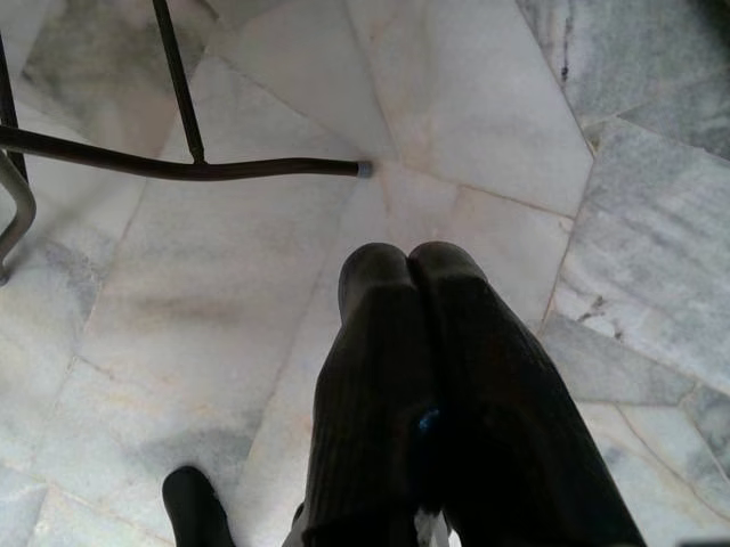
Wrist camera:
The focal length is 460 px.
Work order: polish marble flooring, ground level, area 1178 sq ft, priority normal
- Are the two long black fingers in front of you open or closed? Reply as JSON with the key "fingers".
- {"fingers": "closed"}
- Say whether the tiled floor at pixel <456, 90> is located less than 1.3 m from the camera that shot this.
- yes
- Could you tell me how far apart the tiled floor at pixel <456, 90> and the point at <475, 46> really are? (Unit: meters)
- 0.079 m
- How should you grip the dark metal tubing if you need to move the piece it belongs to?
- Close firmly around a straight stretch of the tube and move it slowly so it doesn't scrape the stone floor.
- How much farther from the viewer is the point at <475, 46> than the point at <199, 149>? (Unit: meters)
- 0.133 m
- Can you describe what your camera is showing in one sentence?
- Two long black gripper fingers point out over a floor of irregular marble-like slabs in white and grey, with part of a dark metal tube frame at the upper left.
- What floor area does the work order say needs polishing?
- The work order lists 1178 sq ft to be polished.
